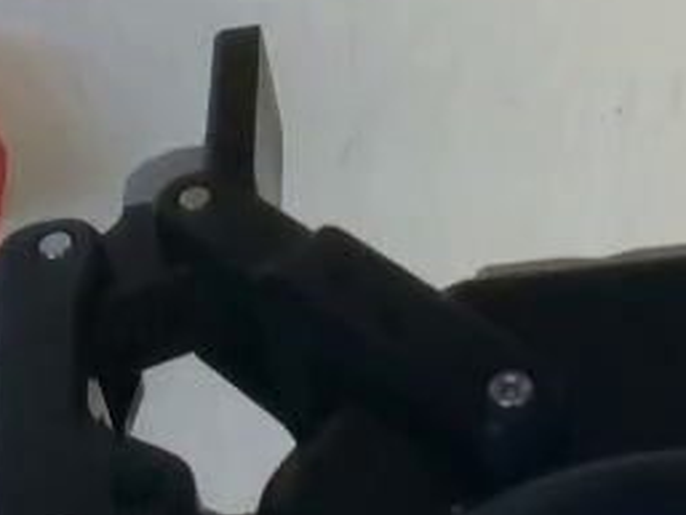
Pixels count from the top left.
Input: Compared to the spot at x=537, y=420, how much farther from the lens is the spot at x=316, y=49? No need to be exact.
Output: 33 cm
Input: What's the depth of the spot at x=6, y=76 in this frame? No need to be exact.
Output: 46 cm
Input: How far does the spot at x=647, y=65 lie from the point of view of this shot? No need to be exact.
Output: 47 cm
